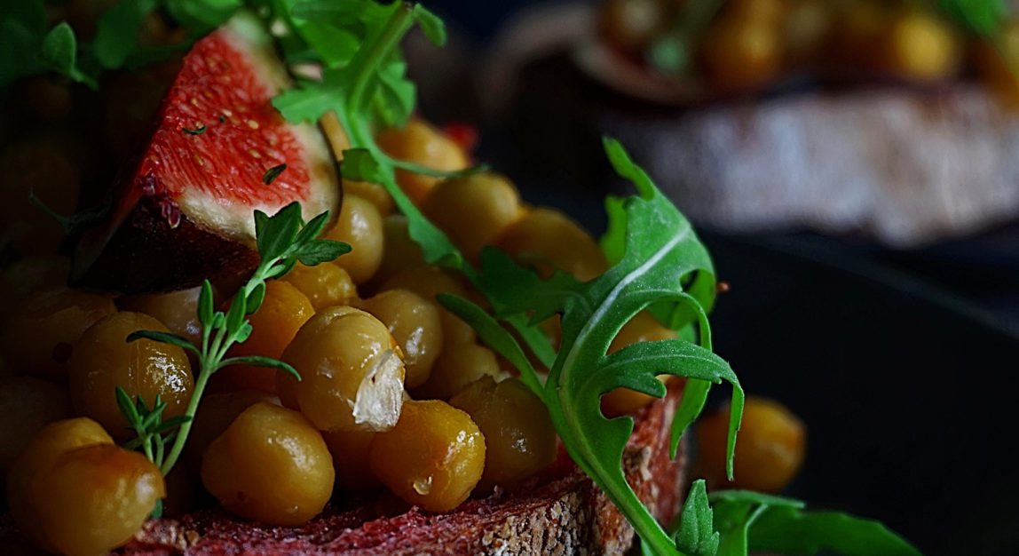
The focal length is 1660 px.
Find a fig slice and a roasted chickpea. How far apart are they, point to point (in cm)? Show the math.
Fig slice: pixel (209, 173), depth ≈ 14.2 cm
Roasted chickpea: pixel (270, 466), depth ≈ 12.9 cm
Difference in the image plane ≈ 2.5 cm
Depth difference = 14.2 - 12.9 = 1.3 cm
Straight-line distance = √(difference in the image plane² + depth difference²) = √(2.5² + 1.3²) = 2.8 cm
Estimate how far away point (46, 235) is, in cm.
15.2
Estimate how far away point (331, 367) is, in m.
0.130
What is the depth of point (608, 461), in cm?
13.8
